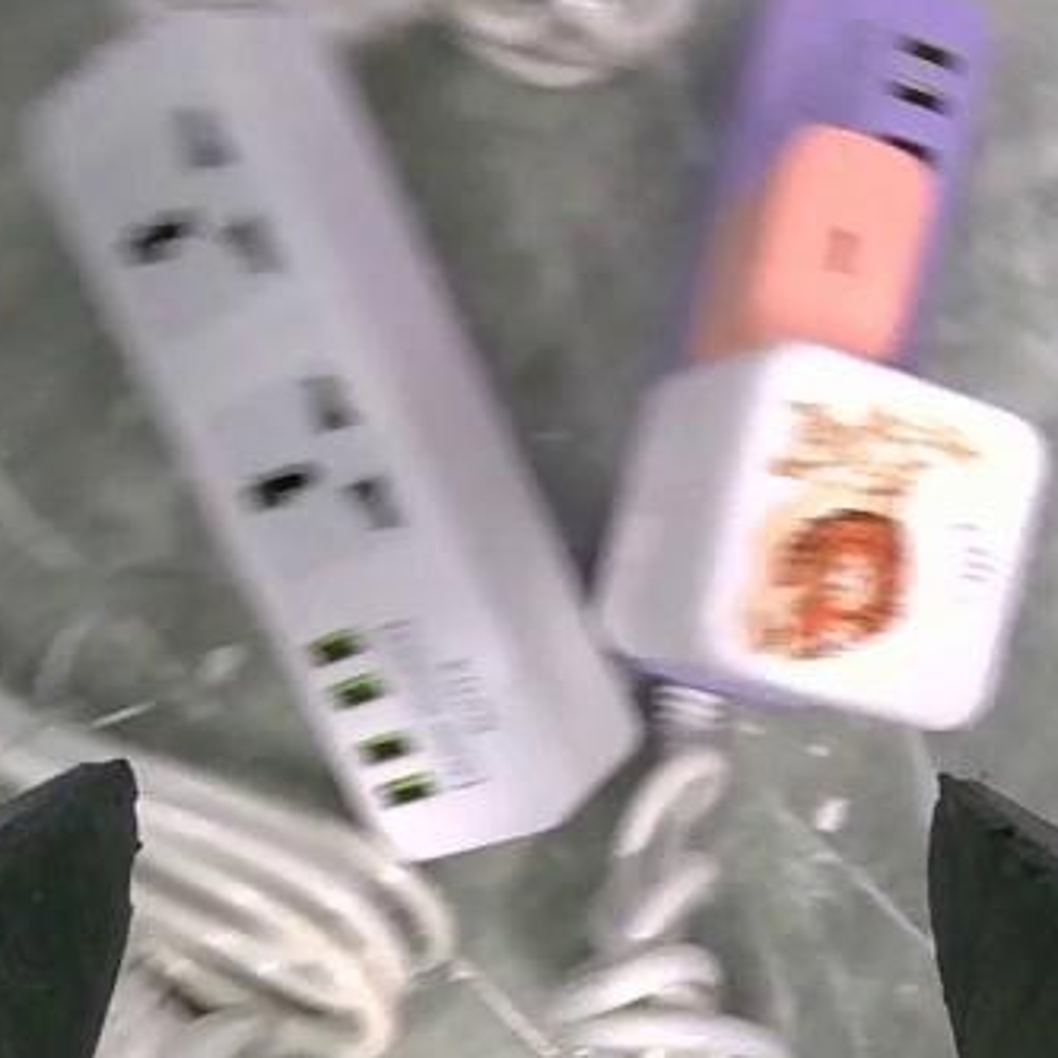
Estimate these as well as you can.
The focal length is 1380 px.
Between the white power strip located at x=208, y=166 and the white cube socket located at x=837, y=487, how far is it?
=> Approximately 4.8 inches.
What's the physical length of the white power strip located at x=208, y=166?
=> 6.2 inches or so.
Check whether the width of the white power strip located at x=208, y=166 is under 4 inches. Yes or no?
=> yes
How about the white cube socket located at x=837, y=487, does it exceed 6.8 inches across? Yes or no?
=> no
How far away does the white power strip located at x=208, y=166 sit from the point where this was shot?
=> Roughly 9.5 inches from the viewpoint.
